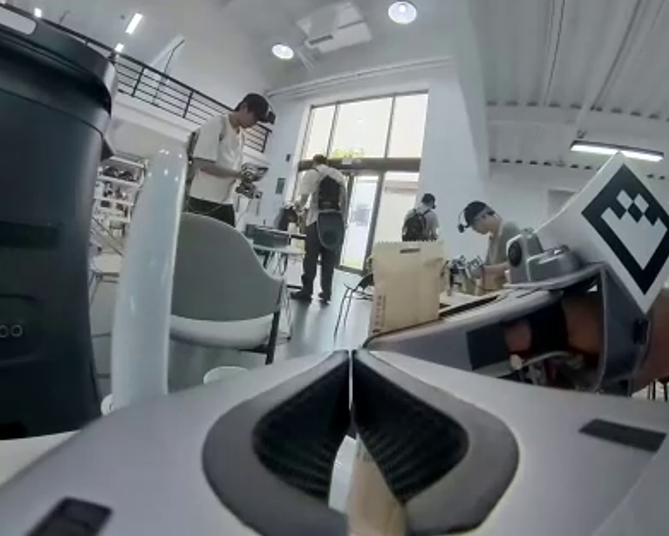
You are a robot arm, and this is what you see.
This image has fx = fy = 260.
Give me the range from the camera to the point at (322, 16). 361 cm
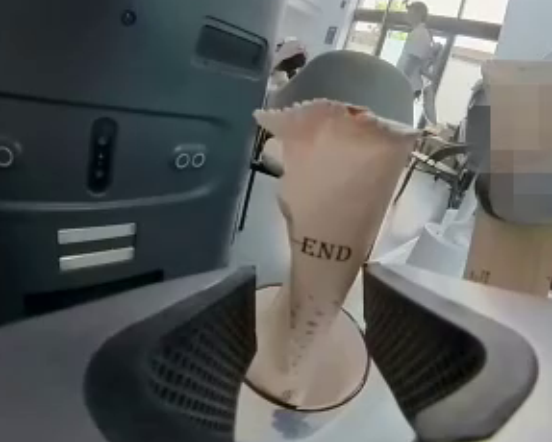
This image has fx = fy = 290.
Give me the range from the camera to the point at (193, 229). 47 cm
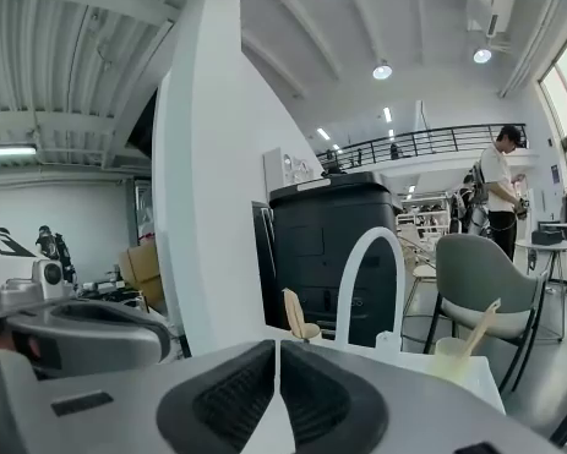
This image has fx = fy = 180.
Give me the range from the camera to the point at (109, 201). 245 cm
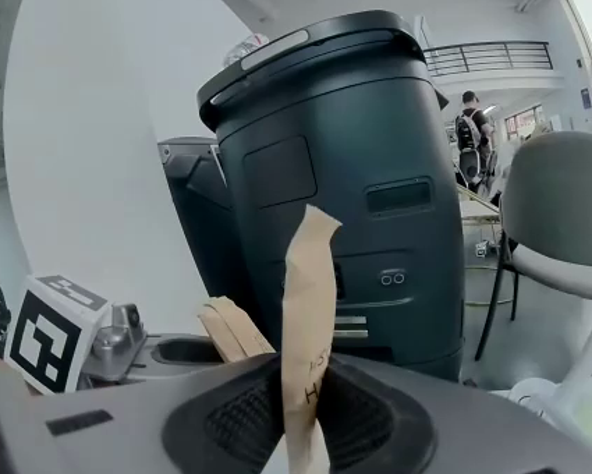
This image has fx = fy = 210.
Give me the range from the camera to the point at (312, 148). 38 cm
